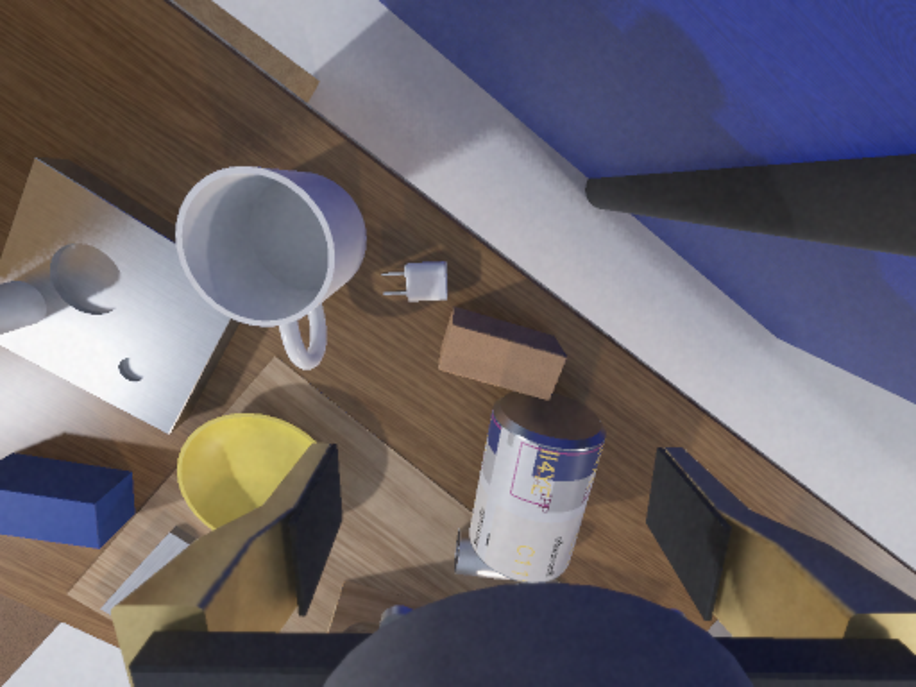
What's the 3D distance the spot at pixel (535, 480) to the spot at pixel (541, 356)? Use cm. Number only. 7
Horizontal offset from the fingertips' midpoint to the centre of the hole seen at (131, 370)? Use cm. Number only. 23
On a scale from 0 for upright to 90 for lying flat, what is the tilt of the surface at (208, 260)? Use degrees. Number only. 0
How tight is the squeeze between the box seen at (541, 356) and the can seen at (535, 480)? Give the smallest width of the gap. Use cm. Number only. 1
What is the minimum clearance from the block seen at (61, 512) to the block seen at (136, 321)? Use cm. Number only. 7
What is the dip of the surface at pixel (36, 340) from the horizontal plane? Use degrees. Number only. 0
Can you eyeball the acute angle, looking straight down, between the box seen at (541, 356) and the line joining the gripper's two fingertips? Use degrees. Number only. 16
